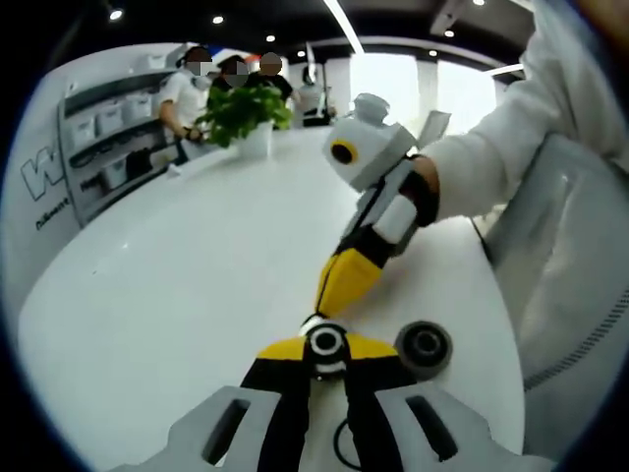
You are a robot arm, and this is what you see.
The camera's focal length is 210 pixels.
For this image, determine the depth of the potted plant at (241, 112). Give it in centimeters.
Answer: 54.5
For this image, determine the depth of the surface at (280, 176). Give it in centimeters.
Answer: 46.4
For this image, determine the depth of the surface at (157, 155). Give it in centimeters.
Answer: 159.3
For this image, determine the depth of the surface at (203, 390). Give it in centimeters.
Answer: 10.1
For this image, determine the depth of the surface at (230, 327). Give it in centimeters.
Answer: 14.9
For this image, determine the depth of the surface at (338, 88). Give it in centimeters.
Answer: 396.8
